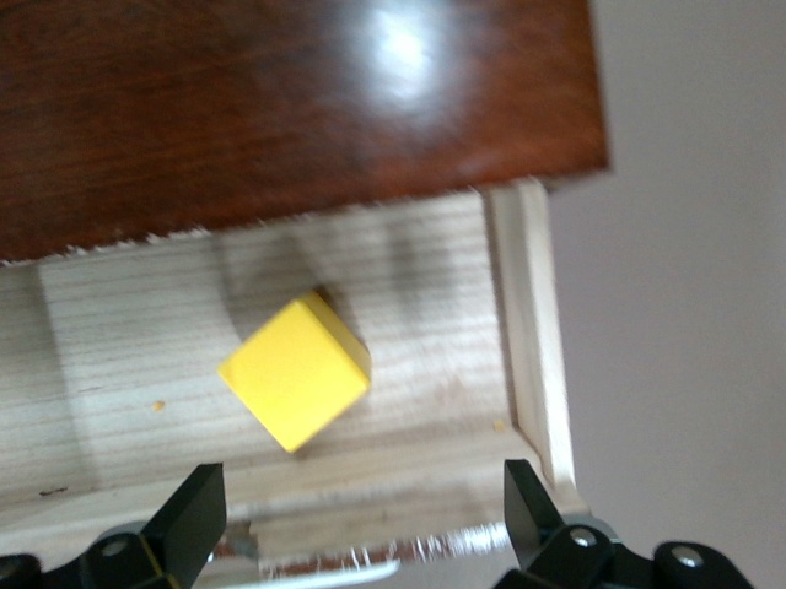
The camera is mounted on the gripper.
1. how far should the hand go to the side and up or down to be in front of the yellow block located at 301,368
In m, please. Just the number. Count right and up as positive.
(-0.029, +0.024)
